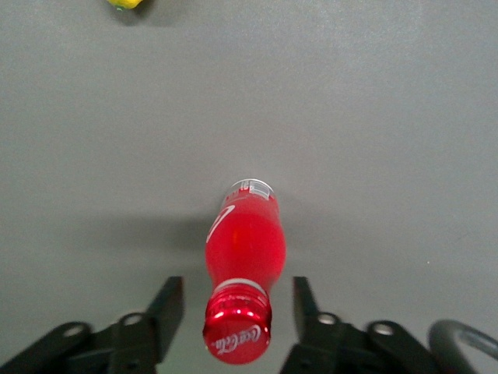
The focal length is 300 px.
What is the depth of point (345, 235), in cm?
30.1
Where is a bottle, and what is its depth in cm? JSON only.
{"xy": [246, 241], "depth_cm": 15.7}
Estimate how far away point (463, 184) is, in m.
0.291
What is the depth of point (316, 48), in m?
0.264
